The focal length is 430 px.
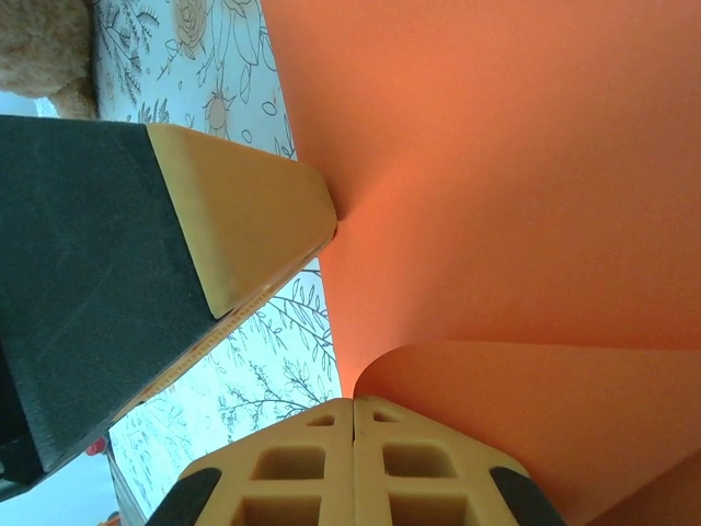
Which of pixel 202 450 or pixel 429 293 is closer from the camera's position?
pixel 429 293

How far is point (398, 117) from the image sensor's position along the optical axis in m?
0.08

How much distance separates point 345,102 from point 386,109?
0.50 inches

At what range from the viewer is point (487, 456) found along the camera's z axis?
0.219 feet

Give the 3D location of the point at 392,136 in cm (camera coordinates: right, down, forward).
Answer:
(0.8, -2.5, 8.6)

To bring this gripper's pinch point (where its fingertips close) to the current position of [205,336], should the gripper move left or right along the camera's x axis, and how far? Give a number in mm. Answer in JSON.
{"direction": "left", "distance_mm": 26}

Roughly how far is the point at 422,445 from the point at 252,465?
2.8 cm

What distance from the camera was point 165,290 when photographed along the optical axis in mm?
71

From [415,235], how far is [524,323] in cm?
2.7

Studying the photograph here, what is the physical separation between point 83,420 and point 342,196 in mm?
66

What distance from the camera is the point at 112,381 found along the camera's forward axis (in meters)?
0.07

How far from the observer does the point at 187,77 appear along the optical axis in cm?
15.5

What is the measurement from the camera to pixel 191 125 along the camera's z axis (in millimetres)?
161

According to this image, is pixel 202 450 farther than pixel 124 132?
Yes

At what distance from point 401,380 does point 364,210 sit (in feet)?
0.12

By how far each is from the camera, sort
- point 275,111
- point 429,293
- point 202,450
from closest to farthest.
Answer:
1. point 429,293
2. point 275,111
3. point 202,450

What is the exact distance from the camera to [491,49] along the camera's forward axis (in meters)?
0.07

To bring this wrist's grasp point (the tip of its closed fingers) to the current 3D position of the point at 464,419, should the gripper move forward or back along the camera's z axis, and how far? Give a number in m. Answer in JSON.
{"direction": "back", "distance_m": 0.017}

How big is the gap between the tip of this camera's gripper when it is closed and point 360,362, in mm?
17

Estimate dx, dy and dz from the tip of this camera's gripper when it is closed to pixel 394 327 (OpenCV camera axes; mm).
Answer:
(9, -20, 3)

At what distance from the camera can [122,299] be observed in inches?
2.72

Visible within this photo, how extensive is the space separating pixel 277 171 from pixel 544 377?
0.06 metres

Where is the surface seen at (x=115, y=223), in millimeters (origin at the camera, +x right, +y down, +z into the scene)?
(-38, -6, 70)

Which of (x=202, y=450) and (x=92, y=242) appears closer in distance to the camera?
(x=92, y=242)

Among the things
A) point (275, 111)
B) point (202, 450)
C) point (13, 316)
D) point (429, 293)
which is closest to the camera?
point (13, 316)

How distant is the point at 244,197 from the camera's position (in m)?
0.08

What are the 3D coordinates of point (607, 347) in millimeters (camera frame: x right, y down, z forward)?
(36, 12, 61)
